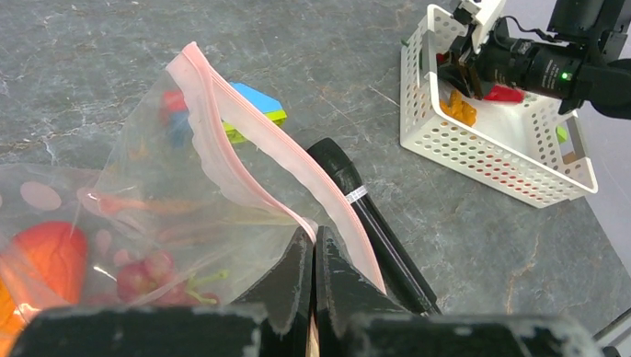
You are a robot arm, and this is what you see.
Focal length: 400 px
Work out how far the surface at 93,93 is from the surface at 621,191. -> 80.7 centimeters
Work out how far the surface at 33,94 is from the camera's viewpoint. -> 33.2 centimeters
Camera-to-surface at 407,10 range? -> 67.9 centimeters
